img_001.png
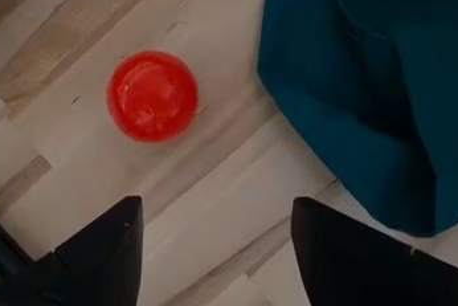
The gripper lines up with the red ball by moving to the left.
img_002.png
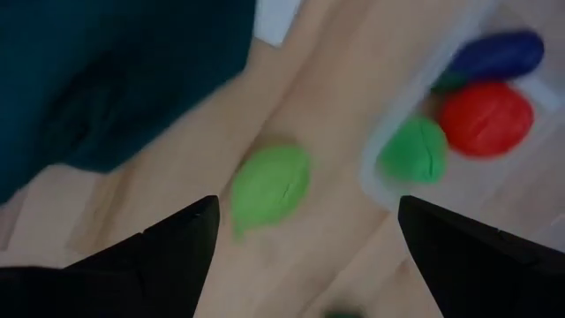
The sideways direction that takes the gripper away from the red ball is left.
